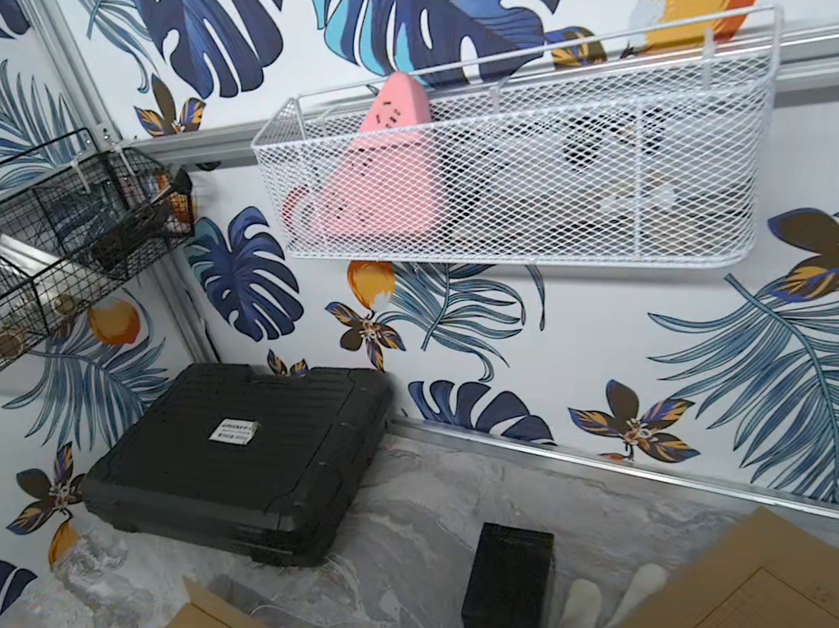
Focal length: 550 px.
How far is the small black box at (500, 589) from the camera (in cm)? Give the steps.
Real size ≈ 7.2 cm
Opposite edges: (468, 583), (548, 598)
Size in pixels = √((548 - 468)² + (598 - 583)²) = 81 px
Depth = focal length · real size / size in pixels = 550 · 7.2 / 81 = 48.9 cm
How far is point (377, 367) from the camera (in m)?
0.81
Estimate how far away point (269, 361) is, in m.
0.95
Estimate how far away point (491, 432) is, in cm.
76.2
